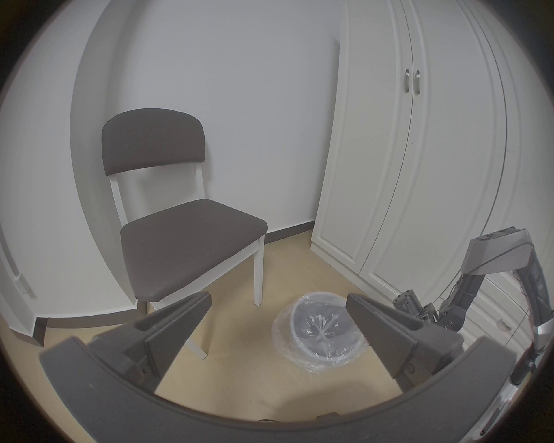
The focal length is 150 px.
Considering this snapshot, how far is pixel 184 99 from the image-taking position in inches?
17.85

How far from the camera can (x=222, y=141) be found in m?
0.638

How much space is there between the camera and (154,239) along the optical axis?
32.0cm

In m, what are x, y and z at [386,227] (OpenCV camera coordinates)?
(0.498, 0.026, 0.584)

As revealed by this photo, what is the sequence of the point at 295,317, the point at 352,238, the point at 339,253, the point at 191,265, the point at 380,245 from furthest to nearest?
the point at 339,253 > the point at 352,238 > the point at 380,245 > the point at 295,317 > the point at 191,265

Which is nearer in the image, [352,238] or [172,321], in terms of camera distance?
[172,321]

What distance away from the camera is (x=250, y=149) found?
73.2cm

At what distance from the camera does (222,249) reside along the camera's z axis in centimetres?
33.0

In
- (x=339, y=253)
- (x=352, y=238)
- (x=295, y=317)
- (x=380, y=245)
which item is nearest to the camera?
(x=295, y=317)

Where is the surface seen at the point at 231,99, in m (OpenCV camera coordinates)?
(-0.210, -0.570, 0.558)

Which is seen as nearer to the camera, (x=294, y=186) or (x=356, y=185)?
(x=356, y=185)

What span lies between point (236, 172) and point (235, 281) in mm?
583

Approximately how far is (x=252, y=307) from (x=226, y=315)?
0.417 feet

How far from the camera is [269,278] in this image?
2.670 feet

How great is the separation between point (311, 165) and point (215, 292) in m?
1.001

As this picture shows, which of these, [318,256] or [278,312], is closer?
[278,312]

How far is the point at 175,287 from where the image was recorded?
0.767 ft

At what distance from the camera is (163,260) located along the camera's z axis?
0.873ft

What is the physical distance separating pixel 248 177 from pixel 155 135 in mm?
500

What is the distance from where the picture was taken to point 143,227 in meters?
0.358

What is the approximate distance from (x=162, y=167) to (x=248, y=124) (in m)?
0.459

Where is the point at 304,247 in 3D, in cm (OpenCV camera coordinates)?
(20.6, 19.2, 110.2)

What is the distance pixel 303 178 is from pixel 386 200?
59.1cm
